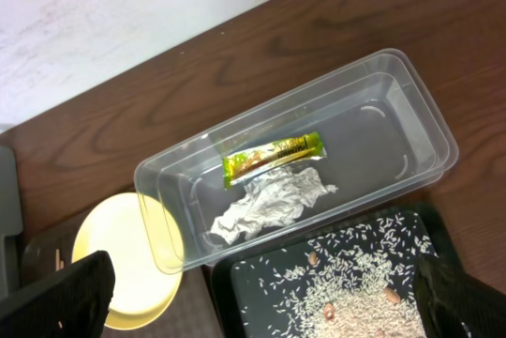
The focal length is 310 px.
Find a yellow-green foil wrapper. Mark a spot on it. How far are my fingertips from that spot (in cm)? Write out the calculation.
Where the fingertips would meet: pixel (259, 279), depth ≈ 9.5 cm
Yellow-green foil wrapper: pixel (253, 161), depth ≈ 39.8 cm
Forward = object depth − fingertip depth = 39.8 − 9.5 = 30.3 cm
Right of the fingertips ≈ -0.8 cm
Down from the fingertips ≈ -4.3 cm
Total distance = √(forward² + right² + down²) = √(30.3² + (-0.8)² + (-4.3)²) = 30.6 cm
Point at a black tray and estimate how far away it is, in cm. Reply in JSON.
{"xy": [422, 215], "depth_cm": 35.2}
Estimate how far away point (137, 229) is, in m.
0.451
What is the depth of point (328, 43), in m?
0.426
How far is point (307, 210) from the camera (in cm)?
37.2
